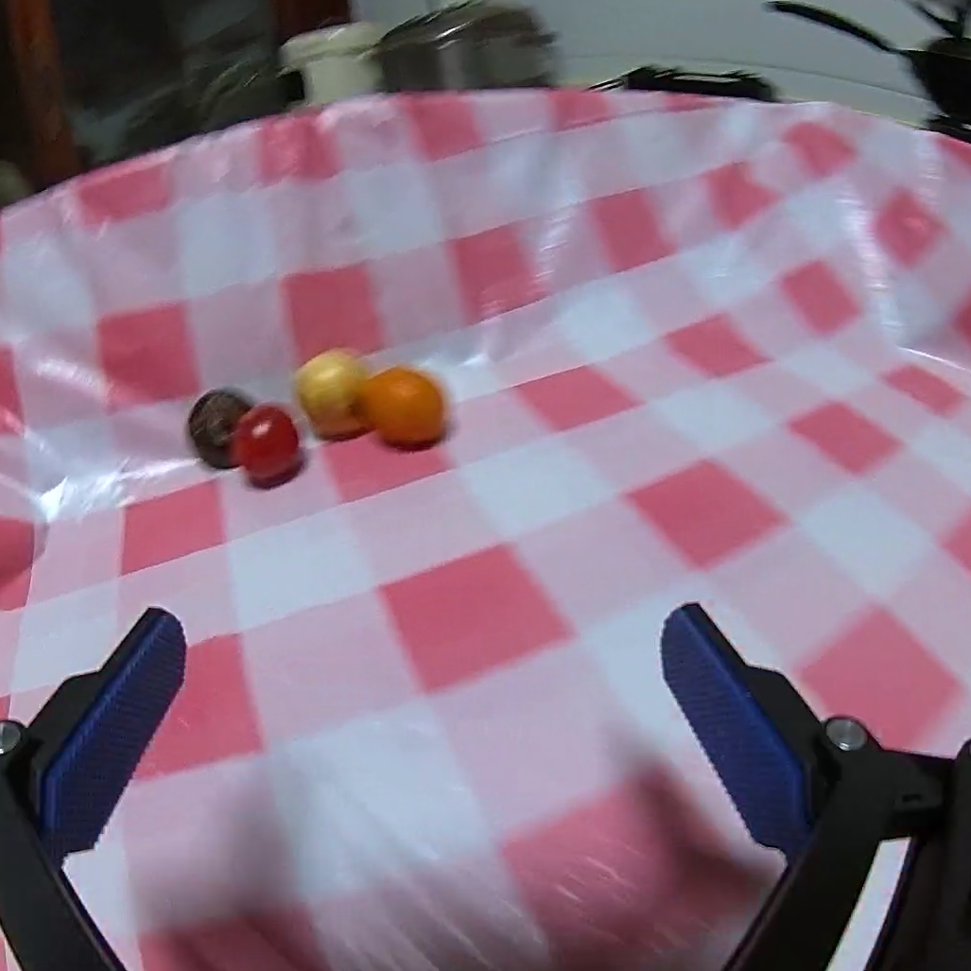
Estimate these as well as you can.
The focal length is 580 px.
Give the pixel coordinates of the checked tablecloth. 523,491
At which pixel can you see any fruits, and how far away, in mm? 324,415, 297 mm
